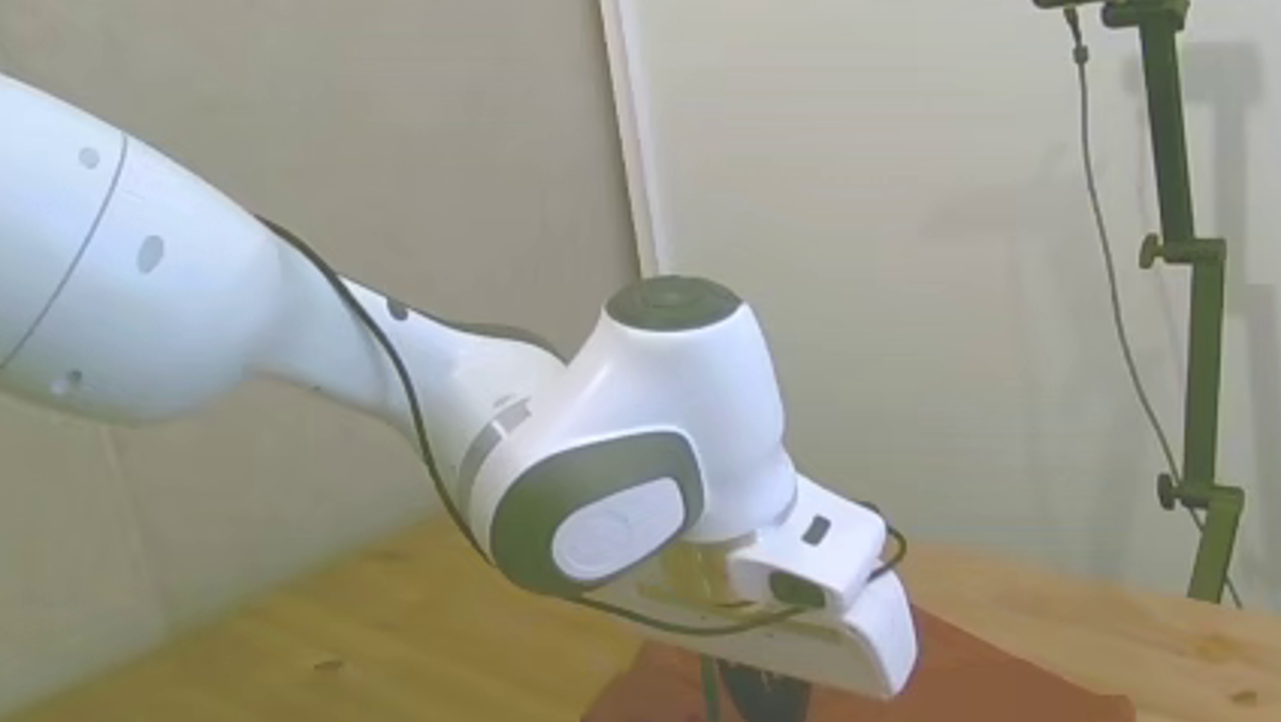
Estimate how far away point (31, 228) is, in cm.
41.6
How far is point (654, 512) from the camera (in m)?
0.589
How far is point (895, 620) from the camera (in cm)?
66.5
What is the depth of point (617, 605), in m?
0.758
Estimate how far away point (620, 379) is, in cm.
58.8
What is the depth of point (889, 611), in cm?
66.1
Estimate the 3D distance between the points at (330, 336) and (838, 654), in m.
0.327
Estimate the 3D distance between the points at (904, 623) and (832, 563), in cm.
6.7
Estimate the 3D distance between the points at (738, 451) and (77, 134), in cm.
33.1
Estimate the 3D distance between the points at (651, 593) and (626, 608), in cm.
2.6
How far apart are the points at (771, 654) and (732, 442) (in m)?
0.165
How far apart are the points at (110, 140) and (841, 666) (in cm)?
46.0
